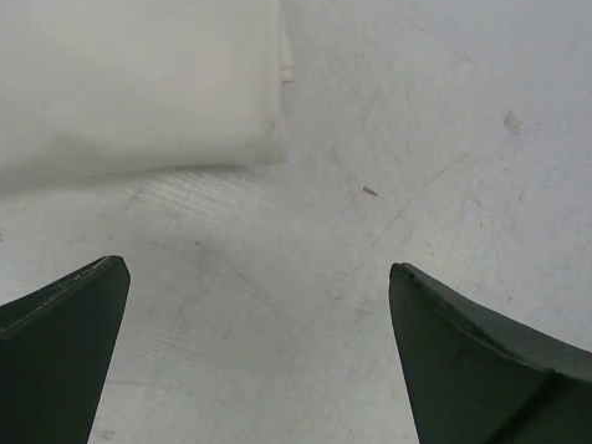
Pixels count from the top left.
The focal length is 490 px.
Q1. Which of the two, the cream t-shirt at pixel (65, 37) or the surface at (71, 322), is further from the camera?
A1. That's the cream t-shirt at pixel (65, 37).

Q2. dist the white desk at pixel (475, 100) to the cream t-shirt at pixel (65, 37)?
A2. Close to 28.5 centimetres.

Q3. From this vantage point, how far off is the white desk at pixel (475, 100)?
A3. Maybe 36.7 centimetres.

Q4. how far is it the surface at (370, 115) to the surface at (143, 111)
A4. Around 17.7 centimetres.

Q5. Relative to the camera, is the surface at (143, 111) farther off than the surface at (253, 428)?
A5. no

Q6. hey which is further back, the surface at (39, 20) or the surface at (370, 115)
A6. The surface at (370, 115) is more distant.

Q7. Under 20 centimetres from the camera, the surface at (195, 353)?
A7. no

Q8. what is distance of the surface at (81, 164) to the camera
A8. Depth: 21.7 centimetres.

